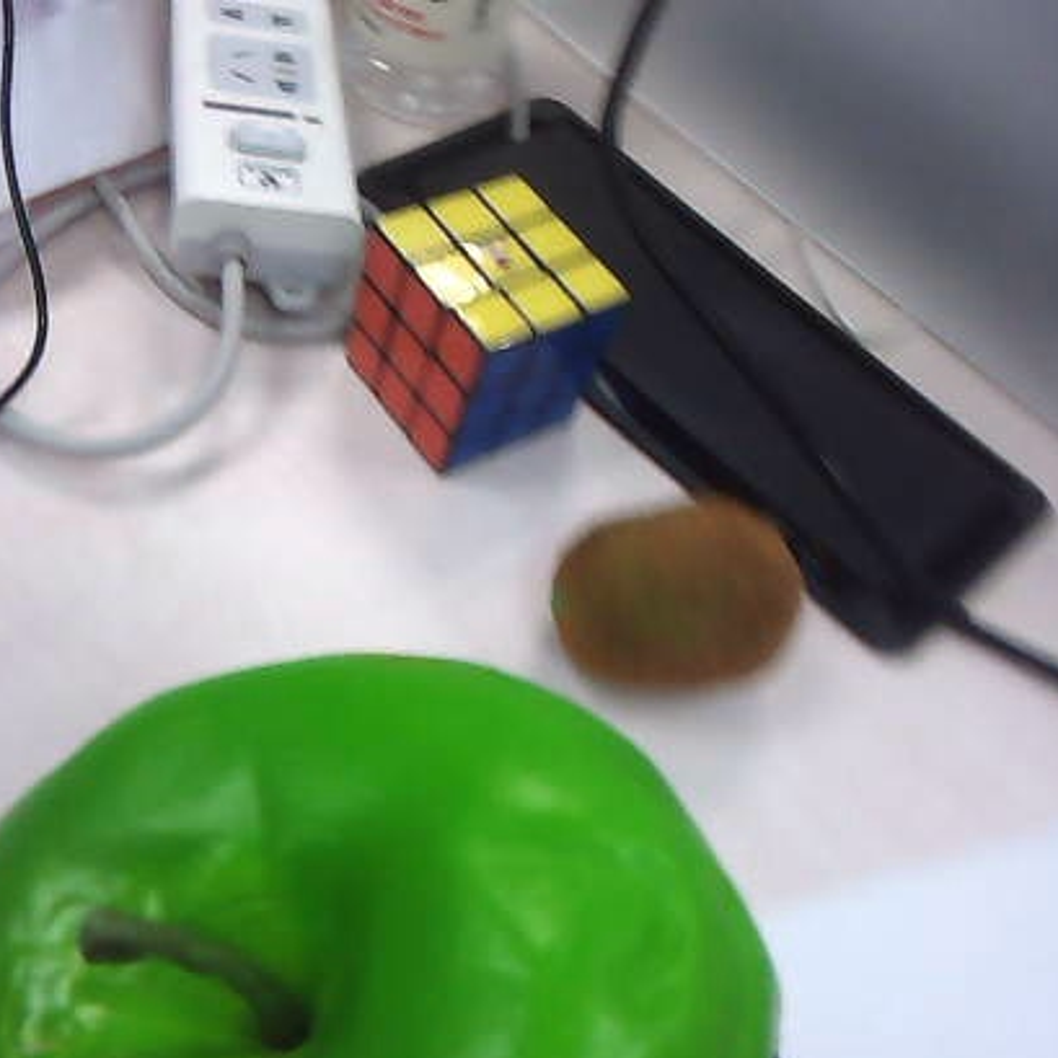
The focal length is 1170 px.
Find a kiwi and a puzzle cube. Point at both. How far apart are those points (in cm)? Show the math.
Kiwi: at (679, 596), depth: about 30.4 cm
Puzzle cube: at (477, 311), depth: about 32.8 cm
Difference in the image plane: about 9.5 cm
Depth difference = 32.8 - 30.4 = 2.4 cm
Straight-line distance = sqrt(difference in the image plane^2 + depth difference^2) = sqrt(9.5^2 + 2.4^2) = 9.8 cm
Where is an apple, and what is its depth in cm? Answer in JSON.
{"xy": [337, 971], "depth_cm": 8.8}
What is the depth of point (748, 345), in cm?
42.5
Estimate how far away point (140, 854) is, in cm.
9.2
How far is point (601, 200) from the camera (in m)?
0.453
